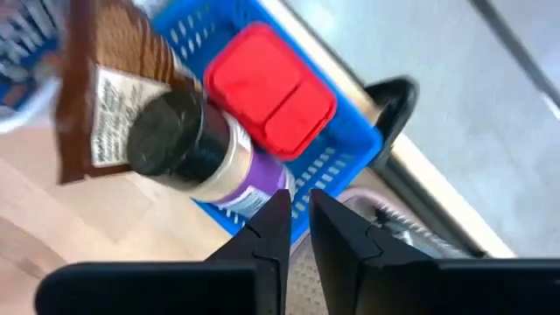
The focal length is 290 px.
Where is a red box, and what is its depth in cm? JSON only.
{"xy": [269, 92], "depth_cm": 14.8}
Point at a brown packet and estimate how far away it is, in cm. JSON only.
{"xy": [110, 83], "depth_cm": 10.7}
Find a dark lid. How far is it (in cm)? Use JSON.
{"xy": [189, 143], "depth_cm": 11.5}
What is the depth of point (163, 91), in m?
0.125
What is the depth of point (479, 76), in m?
1.261
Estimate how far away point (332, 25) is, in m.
1.108
